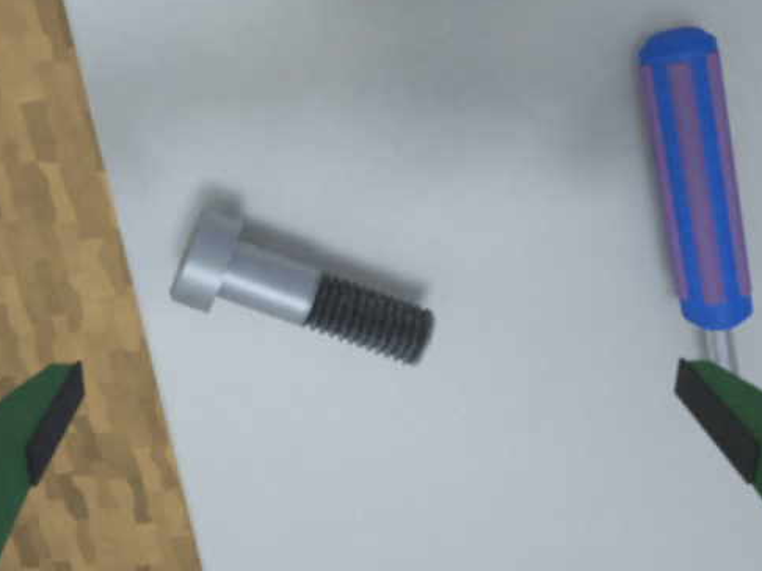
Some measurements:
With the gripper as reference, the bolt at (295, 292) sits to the left.
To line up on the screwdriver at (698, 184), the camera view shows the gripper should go up.
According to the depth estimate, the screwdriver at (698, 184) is 7.3 in from the camera.
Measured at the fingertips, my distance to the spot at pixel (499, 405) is 3.8 in.
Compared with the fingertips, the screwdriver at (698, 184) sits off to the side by 3.1 in right.
